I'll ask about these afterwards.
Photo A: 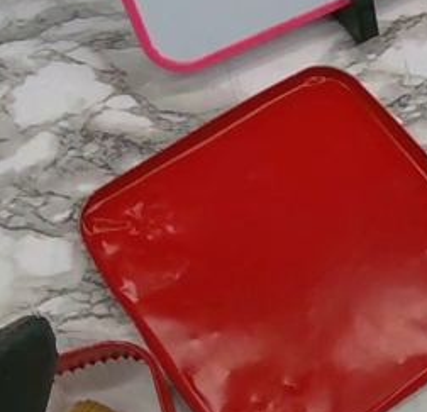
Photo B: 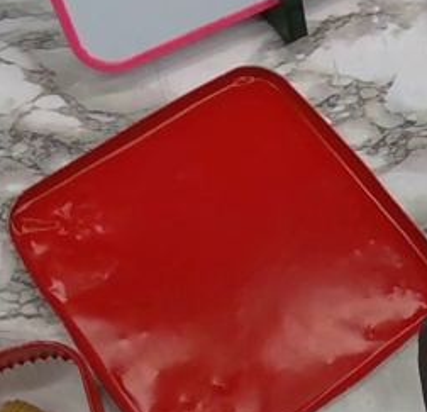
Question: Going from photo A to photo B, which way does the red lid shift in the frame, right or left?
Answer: left

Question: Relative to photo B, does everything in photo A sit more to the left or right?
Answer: right

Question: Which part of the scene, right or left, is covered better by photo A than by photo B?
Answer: left

